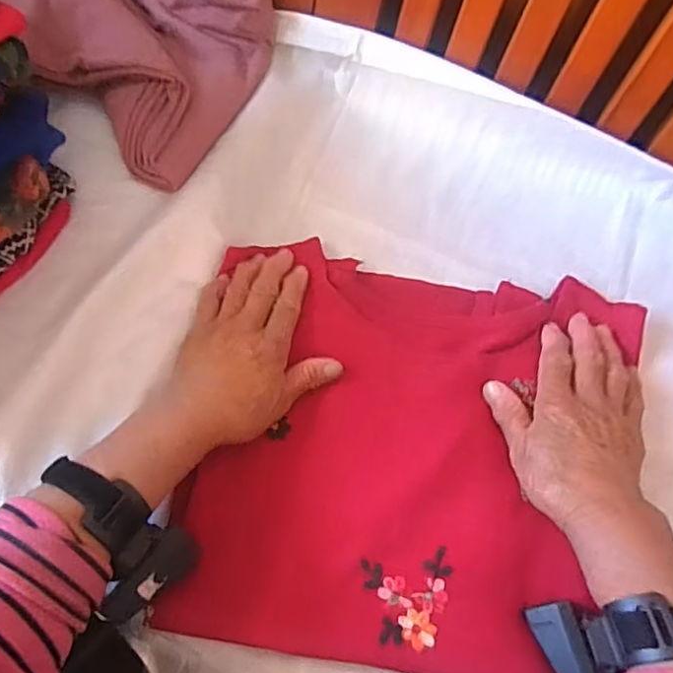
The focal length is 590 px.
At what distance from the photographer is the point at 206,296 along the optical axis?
0.459 meters

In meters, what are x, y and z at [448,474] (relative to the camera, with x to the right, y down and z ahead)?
(0.074, 0.101, 0.420)

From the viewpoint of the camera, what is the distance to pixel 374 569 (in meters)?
0.386

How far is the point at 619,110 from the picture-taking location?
0.535m

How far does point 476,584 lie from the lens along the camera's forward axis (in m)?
0.391

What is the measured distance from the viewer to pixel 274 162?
1.749 ft

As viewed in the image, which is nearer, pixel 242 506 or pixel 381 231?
pixel 242 506

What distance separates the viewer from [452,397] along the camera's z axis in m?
0.452

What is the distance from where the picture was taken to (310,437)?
1.404 feet

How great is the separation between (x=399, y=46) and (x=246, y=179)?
0.166 m

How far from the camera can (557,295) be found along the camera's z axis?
51.4cm

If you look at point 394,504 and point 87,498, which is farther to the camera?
point 394,504

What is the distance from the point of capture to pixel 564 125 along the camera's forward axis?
0.557 metres

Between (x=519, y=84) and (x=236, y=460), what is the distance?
0.380 metres

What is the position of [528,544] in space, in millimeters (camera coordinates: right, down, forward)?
(127, 145, 409)

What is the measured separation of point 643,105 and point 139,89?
393 mm

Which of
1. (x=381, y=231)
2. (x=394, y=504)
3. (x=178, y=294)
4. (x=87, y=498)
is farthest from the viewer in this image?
(x=381, y=231)

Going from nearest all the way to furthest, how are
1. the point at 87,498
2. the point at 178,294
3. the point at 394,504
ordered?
1. the point at 87,498
2. the point at 394,504
3. the point at 178,294

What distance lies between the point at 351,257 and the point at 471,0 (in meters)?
0.205

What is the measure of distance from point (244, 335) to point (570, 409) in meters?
0.231

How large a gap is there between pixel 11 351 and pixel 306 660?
309 mm

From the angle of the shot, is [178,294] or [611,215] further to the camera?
[611,215]

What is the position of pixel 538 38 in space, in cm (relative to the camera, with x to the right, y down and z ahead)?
(14.3, -21.4, 52.0)
